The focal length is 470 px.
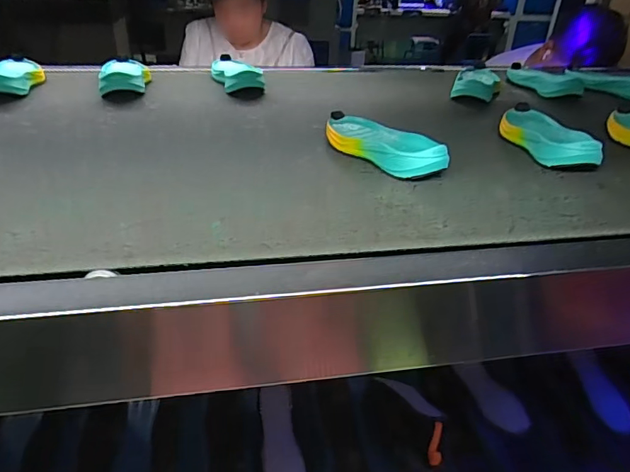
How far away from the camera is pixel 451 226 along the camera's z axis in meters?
0.461

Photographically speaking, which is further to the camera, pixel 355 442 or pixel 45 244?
pixel 355 442

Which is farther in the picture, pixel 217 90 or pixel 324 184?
pixel 217 90

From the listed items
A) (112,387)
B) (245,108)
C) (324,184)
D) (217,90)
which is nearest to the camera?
(324,184)

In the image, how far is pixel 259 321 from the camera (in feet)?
2.553

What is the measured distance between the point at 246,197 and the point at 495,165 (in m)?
0.337

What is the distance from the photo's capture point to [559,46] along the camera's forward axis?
1.397 m

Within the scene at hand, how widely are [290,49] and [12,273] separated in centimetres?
135.5

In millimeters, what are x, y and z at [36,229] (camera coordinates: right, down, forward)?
(-256, -6, 433)

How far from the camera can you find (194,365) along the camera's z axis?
75.4 cm

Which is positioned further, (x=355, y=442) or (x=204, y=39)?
(x=204, y=39)

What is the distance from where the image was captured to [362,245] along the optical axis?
1.384ft

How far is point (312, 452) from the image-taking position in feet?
2.381

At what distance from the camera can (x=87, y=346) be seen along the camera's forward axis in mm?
701

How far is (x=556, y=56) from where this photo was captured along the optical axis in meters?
1.399

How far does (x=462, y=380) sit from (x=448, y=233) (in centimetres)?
52.6

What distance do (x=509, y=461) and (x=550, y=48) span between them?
1.221 metres

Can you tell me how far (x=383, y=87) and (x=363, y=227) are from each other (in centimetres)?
54.0

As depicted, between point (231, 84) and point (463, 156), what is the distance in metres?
0.431

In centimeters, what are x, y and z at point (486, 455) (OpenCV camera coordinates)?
(29.4, 37.6, 80.6)

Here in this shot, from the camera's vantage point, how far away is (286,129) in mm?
697

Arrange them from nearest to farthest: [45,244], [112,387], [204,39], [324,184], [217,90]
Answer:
[45,244]
[324,184]
[112,387]
[217,90]
[204,39]

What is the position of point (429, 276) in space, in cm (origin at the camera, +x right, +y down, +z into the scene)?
(9.1, 3.2, 37.5)
